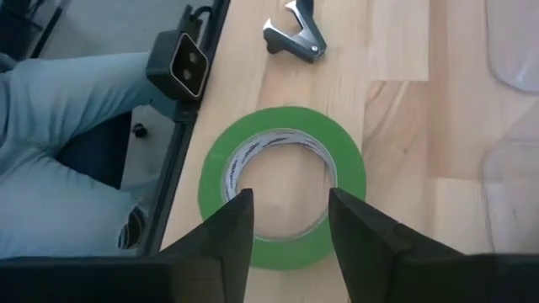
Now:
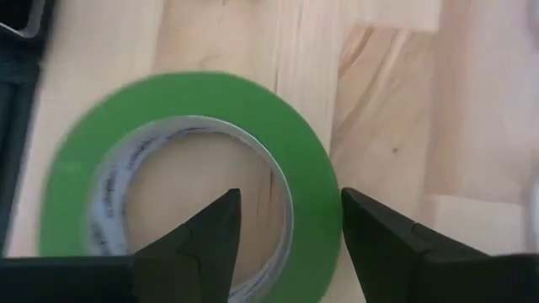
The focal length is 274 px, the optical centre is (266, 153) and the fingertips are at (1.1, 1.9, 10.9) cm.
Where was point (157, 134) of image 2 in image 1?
[260, 141]
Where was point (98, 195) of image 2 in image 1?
[228, 173]
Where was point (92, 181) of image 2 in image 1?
[225, 165]
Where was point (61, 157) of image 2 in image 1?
[214, 149]
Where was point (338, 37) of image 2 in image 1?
[363, 88]
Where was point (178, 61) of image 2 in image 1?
[271, 104]
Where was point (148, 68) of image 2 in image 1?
[254, 108]
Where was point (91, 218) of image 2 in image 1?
[223, 186]
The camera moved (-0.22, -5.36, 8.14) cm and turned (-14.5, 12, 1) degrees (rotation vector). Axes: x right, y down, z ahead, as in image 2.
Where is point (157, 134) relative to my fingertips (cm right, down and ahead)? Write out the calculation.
Match in image 1: (260, 141)
Lens distortion: small
Corrected for the turn = (260, 141) rotated by (14.5, -12, -1) degrees = (199, 68)
Shift in y = 68 − 134 = -66 px
Pixels from centre = 68 − 153 = -85 px
Depth = (focal length × move down − pixels from centre × move ahead) / shift = (274 × (-5.36) − (-85) × 8.14) / (-66) = (-1468.64 − (-691.9)) / (-66) = -776.74 / (-66) = 11.8 cm
Right of the camera = (x − centre x) × depth / focal length = (157 − 266) × 11.8 / 274 = -4.7 cm
Down from the camera = (y − centre y) × depth / focal length = (134 − 153) × 11.8 / 274 = -0.8 cm
From the fingertips = (right, down, depth) − fingertips = (-4.7, -0.8, 11.8) − (1.1, 1.9, 10.9) = (-5.8, -2.7, 0.9) cm
Is that point where the fingertips would close? no
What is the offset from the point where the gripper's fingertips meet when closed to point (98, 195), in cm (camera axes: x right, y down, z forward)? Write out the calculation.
Match in image 1: (228, 173)
Lens distortion: small
Corrected for the turn = (228, 173) rotated by (14.5, -12, -1) degrees = (165, 103)
Shift in y = 103 − 195 = -92 px
Pixels from centre = 103 − 153 = -50 px
Depth = (focal length × move down − pixels from centre × move ahead) / shift = (274 × (-5.36) − (-50) × 8.14) / (-92) = (-1468.64 − (-407)) / (-92) = -1061.64 / (-92) = 11.5 cm
Right of the camera = (x − centre x) × depth / focal length = (98 − 266) × 11.5 / 274 = -7.1 cm
Down from the camera = (y − centre y) × depth / focal length = (195 − 153) × 11.5 / 274 = 1.8 cm
From the fingertips = (right, down, depth) − fingertips = (-7.1, 1.8, 11.5) − (1.1, 1.9, 10.9) = (-8.2, -0.1, 0.6) cm
Is that point where the fingertips would close? no
